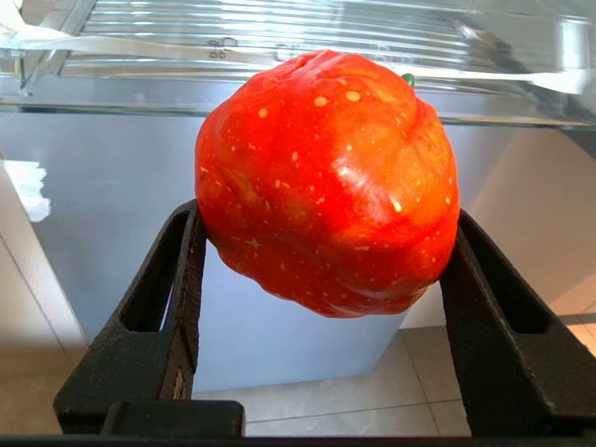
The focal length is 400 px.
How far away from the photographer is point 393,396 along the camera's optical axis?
99.5cm

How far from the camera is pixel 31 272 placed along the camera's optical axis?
0.66 m

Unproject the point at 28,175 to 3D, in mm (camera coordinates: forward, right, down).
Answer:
(435, -300, -54)

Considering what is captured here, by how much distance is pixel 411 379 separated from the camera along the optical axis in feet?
3.38

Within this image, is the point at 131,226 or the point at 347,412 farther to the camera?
the point at 347,412

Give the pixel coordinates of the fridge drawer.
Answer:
(235, 64)

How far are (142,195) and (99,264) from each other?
14.6 cm

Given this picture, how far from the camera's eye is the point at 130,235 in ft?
1.72

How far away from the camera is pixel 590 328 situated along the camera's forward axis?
1.22 metres

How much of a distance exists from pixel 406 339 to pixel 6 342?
0.94m

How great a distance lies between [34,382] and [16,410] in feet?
0.21

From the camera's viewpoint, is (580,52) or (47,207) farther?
(47,207)

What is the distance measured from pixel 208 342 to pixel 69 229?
35.1 cm

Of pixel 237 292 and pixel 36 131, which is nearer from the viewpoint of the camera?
pixel 36 131

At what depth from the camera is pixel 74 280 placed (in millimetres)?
571

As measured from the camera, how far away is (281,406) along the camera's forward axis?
942 mm

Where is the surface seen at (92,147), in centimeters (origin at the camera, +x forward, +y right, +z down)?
(42.5, -22.2, -8.2)

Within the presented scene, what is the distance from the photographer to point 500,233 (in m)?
0.75
